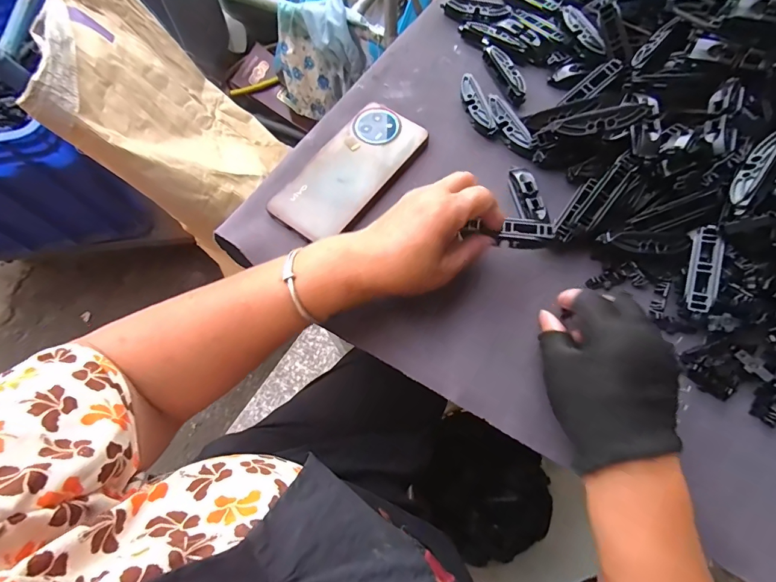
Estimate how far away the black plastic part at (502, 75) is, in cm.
43.4
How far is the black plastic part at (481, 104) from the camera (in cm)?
41.8
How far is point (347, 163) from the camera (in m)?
0.386
